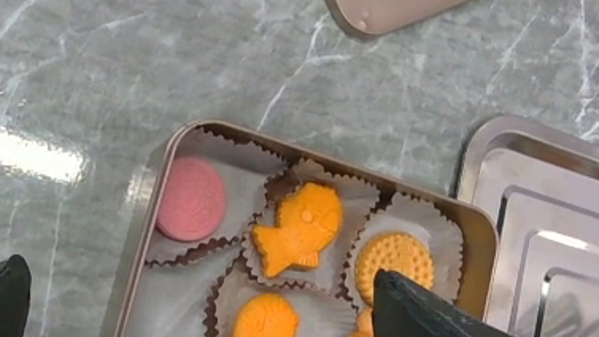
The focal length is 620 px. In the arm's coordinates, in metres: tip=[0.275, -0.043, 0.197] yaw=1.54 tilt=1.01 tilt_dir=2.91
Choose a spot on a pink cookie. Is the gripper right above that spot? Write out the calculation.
Pink cookie: at (191, 210)
Where the gripper would land: (104, 272)
Offset right in the picture ≈ 0.041 m
Offset up in the picture ≈ 0.032 m
Picture right, in the arm's axes = (cos(yaw), sin(yaw)) = (cos(1.54), sin(1.54)) = (0.031, 1.000)
Picture up, in the arm's axes = (-sin(yaw), cos(yaw)) = (-1.000, 0.031)
Move = offset right × picture right + offset up × picture up = 0.041 × (0.031, 1.000) + 0.032 × (-1.000, 0.031) = (-0.031, 0.042) m
Target = tip + move = (0.275, -0.043) + (-0.031, 0.042) = (0.244, -0.001) m
Distance to move = √((-0.031)² + 0.042²) = 0.052 m
Lined up (within 0.02 m)? 0.052 ≥ 0.02, so no
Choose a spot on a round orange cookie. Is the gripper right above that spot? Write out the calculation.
Round orange cookie: at (396, 250)
Where the gripper would land: (104, 272)
Offset right in the picture ≈ 0.164 m
Offset up in the picture ≈ 0.015 m
Picture right, in the arm's axes = (cos(yaw), sin(yaw)) = (cos(1.54), sin(1.54)) = (0.031, 1.000)
Picture up, in the arm's axes = (-sin(yaw), cos(yaw)) = (-1.000, 0.031)
Move = offset right × picture right + offset up × picture up = 0.164 × (0.031, 1.000) + 0.015 × (-1.000, 0.031) = (-0.010, 0.164) m
Target = tip + move = (0.275, -0.043) + (-0.010, 0.164) = (0.265, 0.121) m
Distance to move = √((-0.010)² + 0.164²) = 0.164 m
Lined up (within 0.02 m)? 0.164 ≥ 0.02, so no
